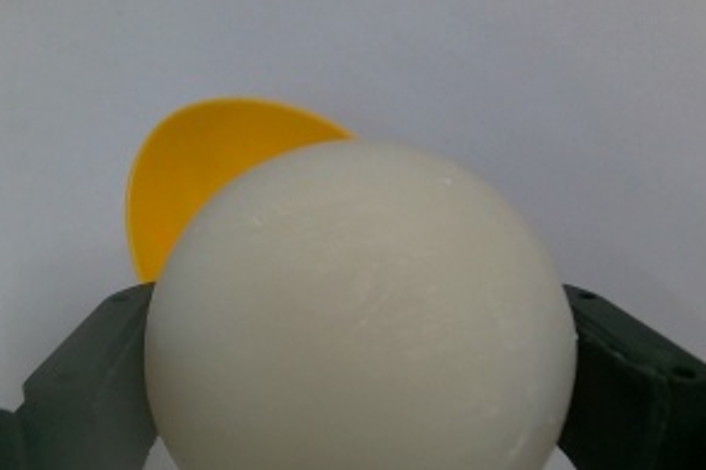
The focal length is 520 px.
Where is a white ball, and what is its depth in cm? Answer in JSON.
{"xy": [360, 336], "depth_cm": 6.8}
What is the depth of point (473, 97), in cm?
20.7
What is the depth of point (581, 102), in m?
0.200
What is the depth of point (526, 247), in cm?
7.8
